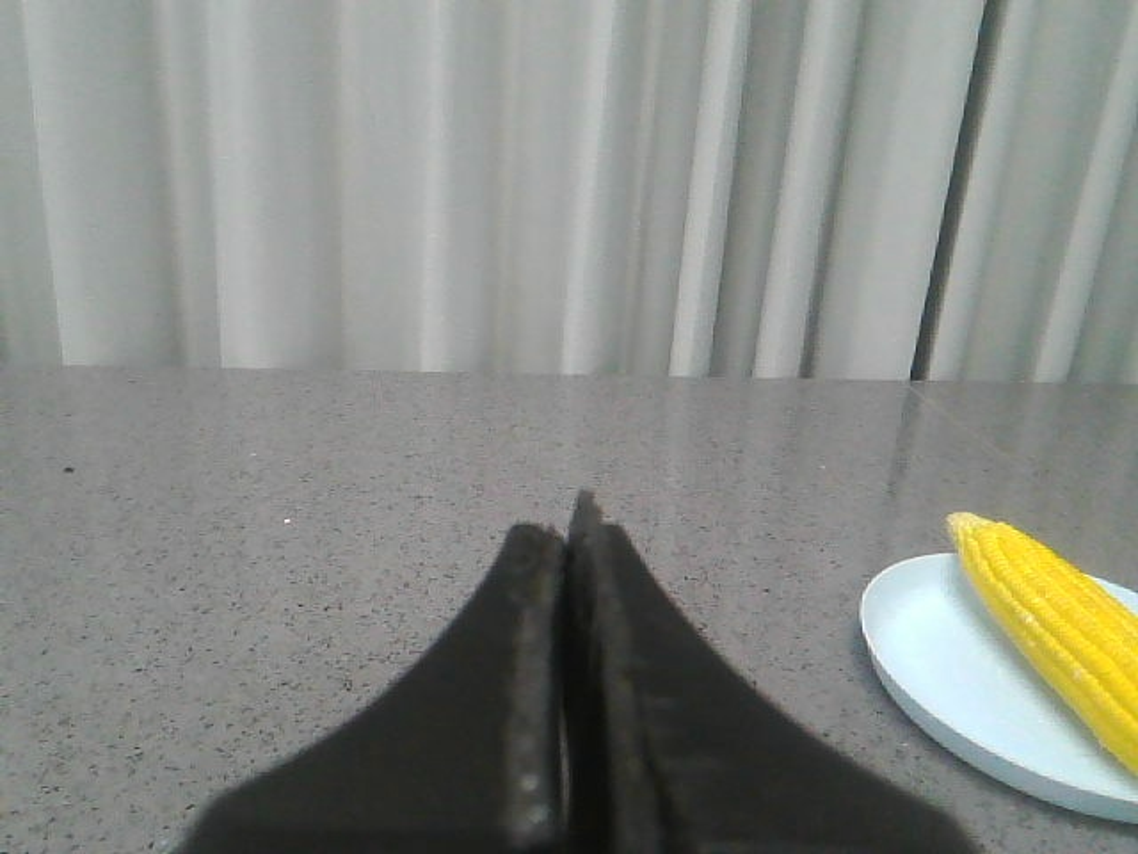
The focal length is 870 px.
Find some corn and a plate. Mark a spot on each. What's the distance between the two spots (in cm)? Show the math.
Corn: at (1073, 630), depth: about 39.6 cm
Plate: at (946, 662), depth: about 43.1 cm
Offset across the image: about 4.9 cm
Depth offset = 43.1 - 39.6 = 3.5 cm
Total distance = sqrt(offset across the image^2 + depth offset^2) = sqrt(4.9^2 + 3.5^2) = 6.0 cm
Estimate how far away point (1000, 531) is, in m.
0.475
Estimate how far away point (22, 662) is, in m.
0.401
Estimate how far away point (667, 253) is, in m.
0.810
